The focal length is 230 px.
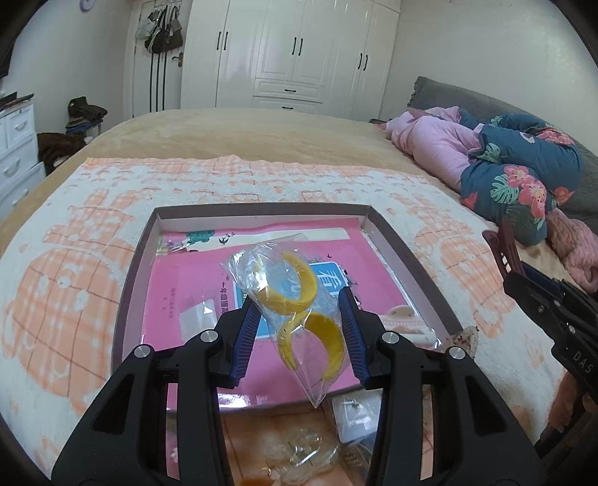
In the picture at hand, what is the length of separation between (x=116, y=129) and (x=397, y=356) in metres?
1.198

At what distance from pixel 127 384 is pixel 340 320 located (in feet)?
0.333

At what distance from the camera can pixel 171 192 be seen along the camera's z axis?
0.338 metres

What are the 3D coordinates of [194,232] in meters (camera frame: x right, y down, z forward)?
(-0.131, -0.008, 0.270)

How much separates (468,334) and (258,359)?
0.632 feet

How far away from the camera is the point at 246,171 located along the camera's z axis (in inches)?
16.82

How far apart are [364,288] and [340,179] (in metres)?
0.301

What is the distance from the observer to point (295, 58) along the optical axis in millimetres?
1883

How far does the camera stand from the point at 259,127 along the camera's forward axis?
0.826 meters

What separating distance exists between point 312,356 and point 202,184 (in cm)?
35.4

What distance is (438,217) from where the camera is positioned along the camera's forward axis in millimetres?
424

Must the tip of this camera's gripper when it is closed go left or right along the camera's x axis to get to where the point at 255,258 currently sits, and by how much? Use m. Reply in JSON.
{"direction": "left", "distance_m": 0.022}

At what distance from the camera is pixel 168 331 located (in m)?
0.166

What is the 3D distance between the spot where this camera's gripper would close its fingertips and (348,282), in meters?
0.133

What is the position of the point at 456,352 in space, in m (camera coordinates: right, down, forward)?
(0.057, 0.041, 0.060)

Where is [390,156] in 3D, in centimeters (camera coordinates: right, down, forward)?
(36.1, -32.2, 81.8)

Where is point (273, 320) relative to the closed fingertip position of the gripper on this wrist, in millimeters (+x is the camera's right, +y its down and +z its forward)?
(-11, 3, -30)

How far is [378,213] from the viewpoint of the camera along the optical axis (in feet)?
1.030

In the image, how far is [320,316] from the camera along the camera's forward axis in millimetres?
106

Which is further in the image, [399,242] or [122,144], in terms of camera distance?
[122,144]

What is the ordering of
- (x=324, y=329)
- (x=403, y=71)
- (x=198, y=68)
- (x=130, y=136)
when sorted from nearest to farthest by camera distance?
(x=324, y=329), (x=130, y=136), (x=198, y=68), (x=403, y=71)

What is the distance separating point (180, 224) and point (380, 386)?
0.273 m

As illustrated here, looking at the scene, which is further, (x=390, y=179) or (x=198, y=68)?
(x=198, y=68)

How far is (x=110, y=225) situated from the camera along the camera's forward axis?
9.76 inches

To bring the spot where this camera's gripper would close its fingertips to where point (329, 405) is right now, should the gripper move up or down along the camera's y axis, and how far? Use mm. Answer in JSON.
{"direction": "down", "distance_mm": 84}

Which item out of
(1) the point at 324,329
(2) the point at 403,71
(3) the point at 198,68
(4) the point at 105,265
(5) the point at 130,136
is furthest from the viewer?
(2) the point at 403,71
